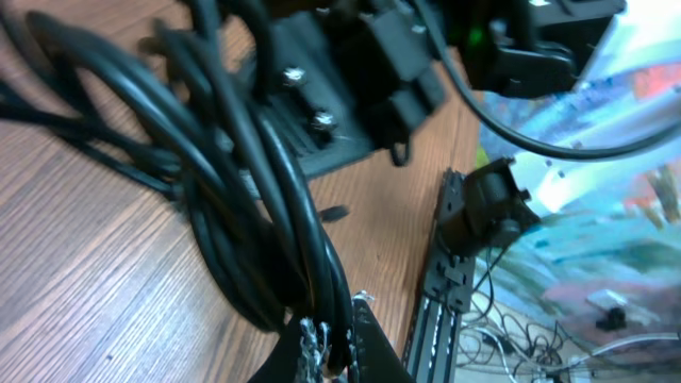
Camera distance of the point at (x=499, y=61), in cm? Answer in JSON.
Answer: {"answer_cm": 19.5}
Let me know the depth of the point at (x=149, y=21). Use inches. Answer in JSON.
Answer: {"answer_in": 22.5}
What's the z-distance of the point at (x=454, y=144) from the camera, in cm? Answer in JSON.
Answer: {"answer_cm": 67.8}
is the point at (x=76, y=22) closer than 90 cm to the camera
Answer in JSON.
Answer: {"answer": true}
